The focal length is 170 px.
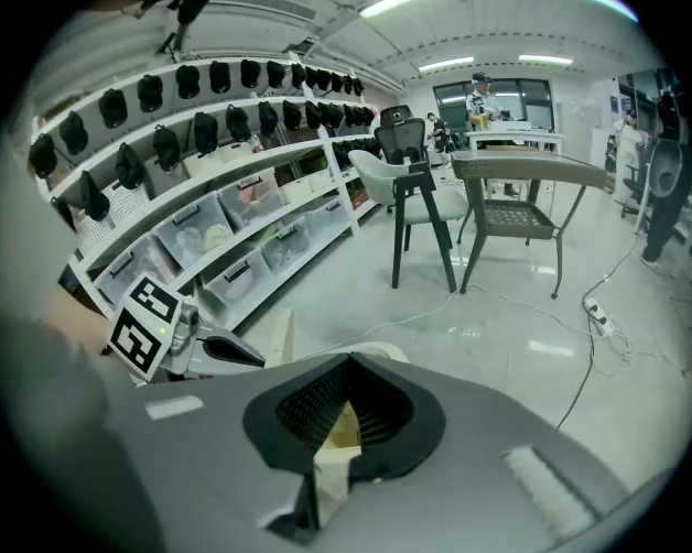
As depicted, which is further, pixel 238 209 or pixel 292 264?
pixel 292 264

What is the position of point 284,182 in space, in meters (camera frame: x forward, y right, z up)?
(1.661, -0.693, 1.056)

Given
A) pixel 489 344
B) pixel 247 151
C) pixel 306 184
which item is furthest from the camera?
pixel 306 184

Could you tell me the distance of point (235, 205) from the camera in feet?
2.965

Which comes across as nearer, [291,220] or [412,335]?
[412,335]

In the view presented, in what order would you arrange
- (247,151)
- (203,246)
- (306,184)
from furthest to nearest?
(306,184) → (247,151) → (203,246)

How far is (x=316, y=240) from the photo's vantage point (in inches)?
57.59

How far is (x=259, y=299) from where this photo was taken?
1106 mm

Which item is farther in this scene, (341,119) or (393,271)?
(341,119)

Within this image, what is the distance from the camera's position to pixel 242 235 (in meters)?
0.954

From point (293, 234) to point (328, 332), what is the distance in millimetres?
782

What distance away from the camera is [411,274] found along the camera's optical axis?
1.031m

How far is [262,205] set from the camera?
3.390 feet

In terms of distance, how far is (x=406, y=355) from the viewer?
0.661 meters

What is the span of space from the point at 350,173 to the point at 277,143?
0.890 meters

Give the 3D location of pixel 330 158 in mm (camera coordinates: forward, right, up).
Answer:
(1362, -156, 1115)

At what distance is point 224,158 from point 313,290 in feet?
3.628

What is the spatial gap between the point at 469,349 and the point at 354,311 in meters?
0.620

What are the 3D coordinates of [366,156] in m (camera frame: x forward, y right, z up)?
(0.793, 0.110, 0.660)

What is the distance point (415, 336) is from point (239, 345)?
0.718 m

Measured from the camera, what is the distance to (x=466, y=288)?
79.9 centimetres

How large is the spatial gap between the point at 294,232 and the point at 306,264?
17.29 inches

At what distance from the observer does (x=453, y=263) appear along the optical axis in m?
0.969
